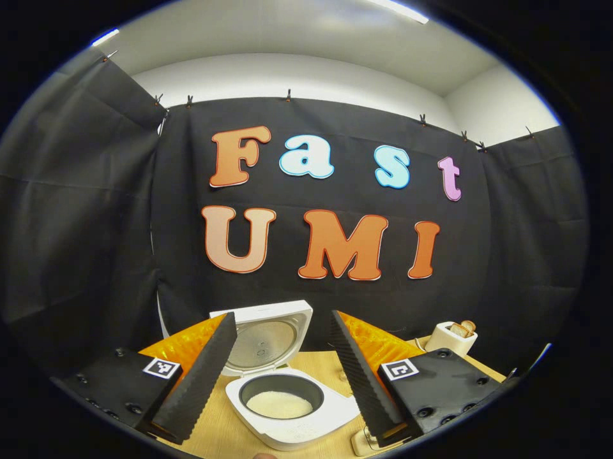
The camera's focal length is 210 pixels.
Would you say the spot at pixel (316, 375) is behind the spot at pixel (221, 88), depth-wise, from the camera's view? True or false? False.
The spot at pixel (329, 252) or the spot at pixel (195, 351): which one is nearer the camera? spot at pixel (195, 351)
How much distance separates the camera from the spot at pixel (450, 171)? In cm, please. Leave out the unit. 89.5
I'd like to know the distance between the spot at pixel (329, 252) and the spot at pixel (316, 375). In cm, please. Leave out the unit. 55.1
camera to the spot at pixel (341, 234) distance pls
In cm, please. Leave out the unit. 81.0
